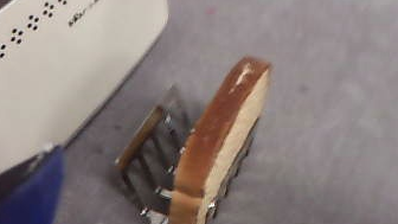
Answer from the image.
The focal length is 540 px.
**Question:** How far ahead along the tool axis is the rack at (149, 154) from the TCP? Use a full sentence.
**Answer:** The forward distance from the fingertips along the tool axis to the rack at (149, 154) is 268 millimetres.

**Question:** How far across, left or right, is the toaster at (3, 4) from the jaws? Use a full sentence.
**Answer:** Seen from the wrist camera, the toaster at (3, 4) is offset from the fingertips by 140 millimetres to the left.

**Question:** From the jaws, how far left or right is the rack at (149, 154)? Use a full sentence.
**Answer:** In the left-right direction, the rack at (149, 154) is displaced from the claw by 80 millimetres to the left.

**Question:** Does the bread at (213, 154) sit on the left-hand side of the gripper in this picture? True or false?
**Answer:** True.

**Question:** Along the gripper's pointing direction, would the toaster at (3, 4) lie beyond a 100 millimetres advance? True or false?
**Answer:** True.

